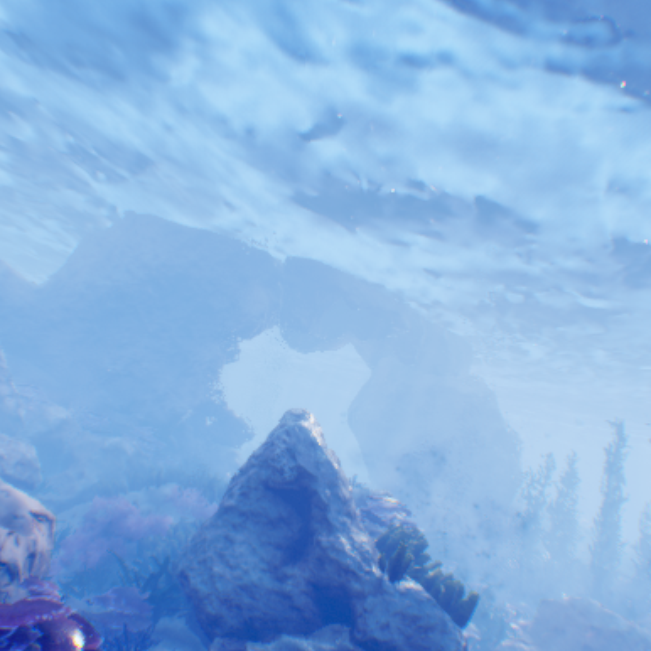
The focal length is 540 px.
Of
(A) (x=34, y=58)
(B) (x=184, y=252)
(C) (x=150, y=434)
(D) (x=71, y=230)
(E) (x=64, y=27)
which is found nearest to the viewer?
(E) (x=64, y=27)

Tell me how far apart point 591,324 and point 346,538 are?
71.8 feet

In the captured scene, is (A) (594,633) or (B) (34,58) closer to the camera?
(A) (594,633)

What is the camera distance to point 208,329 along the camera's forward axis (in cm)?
2588

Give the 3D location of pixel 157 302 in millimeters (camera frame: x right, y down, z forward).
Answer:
(-7848, -976, 24809)

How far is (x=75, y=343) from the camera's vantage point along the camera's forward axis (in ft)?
76.0

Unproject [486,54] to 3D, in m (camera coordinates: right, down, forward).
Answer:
(3.27, -5.51, 11.58)

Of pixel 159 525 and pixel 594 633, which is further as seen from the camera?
pixel 159 525

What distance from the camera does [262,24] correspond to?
12135 millimetres

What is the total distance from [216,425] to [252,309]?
6446mm

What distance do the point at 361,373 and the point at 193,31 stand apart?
47143 millimetres

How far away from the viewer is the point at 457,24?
433 inches

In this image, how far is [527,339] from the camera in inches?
1217

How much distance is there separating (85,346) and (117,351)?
1352mm

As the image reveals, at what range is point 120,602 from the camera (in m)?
8.84

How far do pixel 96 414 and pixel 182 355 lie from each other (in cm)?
489

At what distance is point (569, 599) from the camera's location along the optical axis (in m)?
13.4

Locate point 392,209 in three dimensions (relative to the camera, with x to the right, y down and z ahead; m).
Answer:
(2.27, -3.97, 19.26)

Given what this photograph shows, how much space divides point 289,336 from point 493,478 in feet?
45.9

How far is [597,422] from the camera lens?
172 ft

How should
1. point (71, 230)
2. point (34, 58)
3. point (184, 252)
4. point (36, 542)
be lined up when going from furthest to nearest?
point (71, 230) → point (184, 252) → point (34, 58) → point (36, 542)

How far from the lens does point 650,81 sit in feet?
37.2

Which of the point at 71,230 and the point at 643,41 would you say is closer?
the point at 643,41
